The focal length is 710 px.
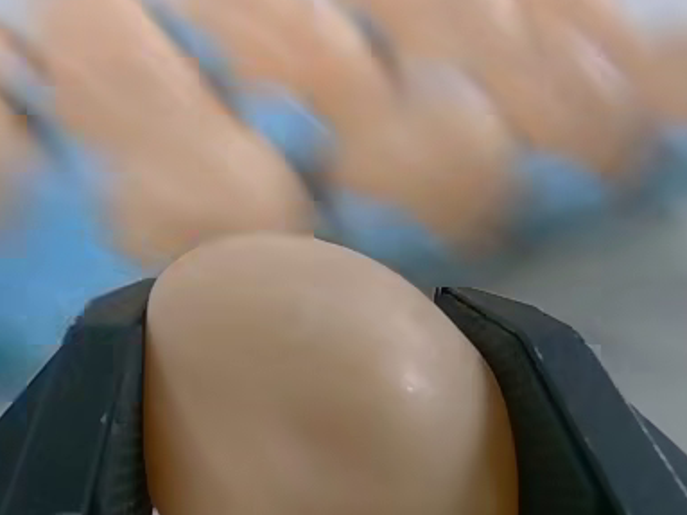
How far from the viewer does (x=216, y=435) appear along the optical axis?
70mm

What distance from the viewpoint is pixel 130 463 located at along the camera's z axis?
6.7 cm

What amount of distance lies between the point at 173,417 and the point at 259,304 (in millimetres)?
15

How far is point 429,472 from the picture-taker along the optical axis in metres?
0.069

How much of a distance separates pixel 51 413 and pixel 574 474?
47 millimetres

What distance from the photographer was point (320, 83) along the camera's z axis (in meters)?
0.182

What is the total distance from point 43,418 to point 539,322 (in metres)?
0.053

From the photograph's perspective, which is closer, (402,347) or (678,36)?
(402,347)

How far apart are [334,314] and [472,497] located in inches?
0.88

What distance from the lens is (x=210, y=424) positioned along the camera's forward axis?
0.232 ft

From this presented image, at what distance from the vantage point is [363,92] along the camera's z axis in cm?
18.3

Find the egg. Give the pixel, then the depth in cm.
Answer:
(327, 438), 6.9 cm

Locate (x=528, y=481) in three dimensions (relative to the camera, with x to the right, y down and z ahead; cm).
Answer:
(1.8, 2.2, 7.1)

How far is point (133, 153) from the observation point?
15.8 centimetres

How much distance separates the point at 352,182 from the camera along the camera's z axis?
0.176 m

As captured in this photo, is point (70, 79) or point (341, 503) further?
point (70, 79)

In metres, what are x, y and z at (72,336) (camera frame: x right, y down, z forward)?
(-0.029, 0.009, 0.073)
